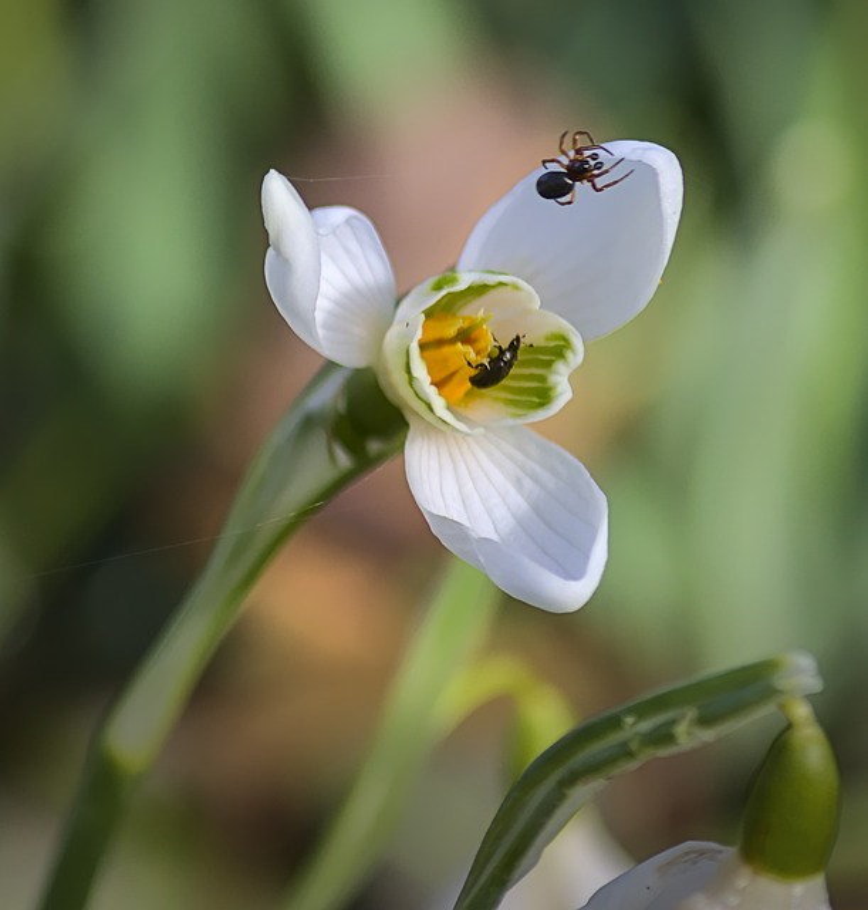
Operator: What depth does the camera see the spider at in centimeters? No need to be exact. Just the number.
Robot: 13
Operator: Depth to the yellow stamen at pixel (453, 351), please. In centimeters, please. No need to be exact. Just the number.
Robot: 13
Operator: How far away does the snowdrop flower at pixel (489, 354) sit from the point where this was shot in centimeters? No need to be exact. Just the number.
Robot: 13
